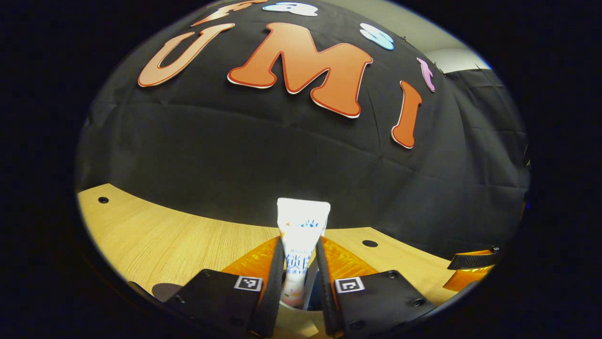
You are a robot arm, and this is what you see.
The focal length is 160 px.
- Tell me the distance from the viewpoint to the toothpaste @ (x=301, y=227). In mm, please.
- Its depth is about 118 millimeters.
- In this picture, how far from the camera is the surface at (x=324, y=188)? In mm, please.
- Its depth is about 438 millimeters.
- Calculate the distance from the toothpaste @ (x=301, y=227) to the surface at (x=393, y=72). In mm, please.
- My estimate is 683 millimeters.
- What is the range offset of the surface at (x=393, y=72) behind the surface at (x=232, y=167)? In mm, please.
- The surface at (x=393, y=72) is 54 millimeters farther back.
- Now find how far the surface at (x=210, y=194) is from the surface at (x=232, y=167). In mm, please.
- Roughly 108 millimeters.
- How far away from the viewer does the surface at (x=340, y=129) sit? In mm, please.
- Looks like 402 millimeters.
